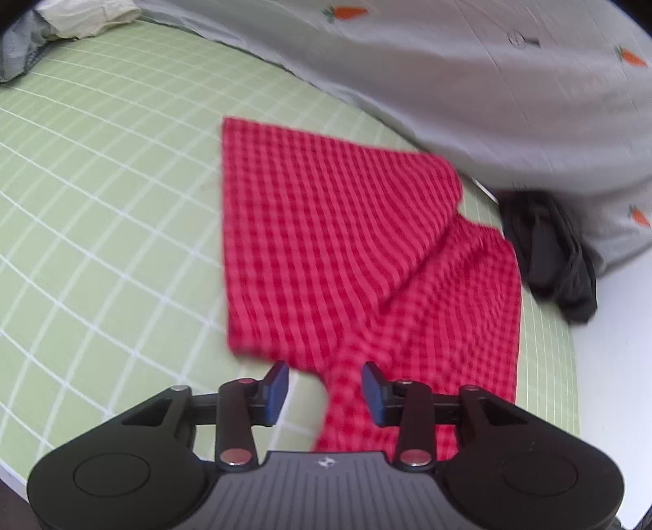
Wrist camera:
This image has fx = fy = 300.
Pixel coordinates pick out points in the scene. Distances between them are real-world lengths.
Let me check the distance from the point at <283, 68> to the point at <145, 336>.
50.1 centimeters.
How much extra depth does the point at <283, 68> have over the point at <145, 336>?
23.9 centimeters.
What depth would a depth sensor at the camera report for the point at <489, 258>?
39.4 centimeters.
